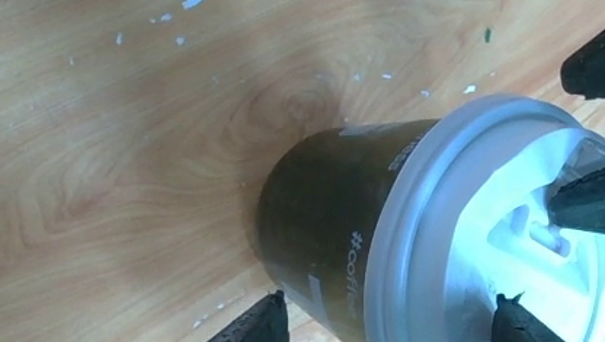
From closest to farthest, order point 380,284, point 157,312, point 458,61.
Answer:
1. point 380,284
2. point 157,312
3. point 458,61

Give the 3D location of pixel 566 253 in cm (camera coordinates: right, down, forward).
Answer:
(6.6, 2.1, 15.0)

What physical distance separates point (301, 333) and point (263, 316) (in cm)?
11.9

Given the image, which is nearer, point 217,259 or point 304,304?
point 304,304

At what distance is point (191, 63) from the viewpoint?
0.208 m

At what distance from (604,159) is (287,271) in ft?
0.322

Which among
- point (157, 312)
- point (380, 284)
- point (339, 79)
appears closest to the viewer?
point (380, 284)

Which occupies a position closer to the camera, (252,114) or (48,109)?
(48,109)

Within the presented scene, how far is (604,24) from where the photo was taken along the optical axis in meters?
0.319

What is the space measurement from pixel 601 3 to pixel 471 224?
0.783ft

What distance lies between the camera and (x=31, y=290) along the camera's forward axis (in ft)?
0.623

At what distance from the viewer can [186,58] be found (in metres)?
0.207

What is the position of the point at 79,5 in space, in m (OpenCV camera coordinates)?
(-0.061, -0.045, 0.190)

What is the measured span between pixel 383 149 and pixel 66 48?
93mm

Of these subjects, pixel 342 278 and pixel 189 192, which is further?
pixel 189 192

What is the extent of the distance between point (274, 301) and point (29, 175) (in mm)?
89

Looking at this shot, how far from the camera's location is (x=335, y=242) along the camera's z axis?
162 millimetres

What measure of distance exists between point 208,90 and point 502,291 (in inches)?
4.60

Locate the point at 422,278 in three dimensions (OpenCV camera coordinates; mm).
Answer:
(26, 23, 132)

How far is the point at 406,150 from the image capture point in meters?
0.155

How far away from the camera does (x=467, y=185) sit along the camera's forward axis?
0.135 metres

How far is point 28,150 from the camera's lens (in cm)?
18.6

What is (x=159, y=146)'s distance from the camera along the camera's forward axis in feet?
0.672
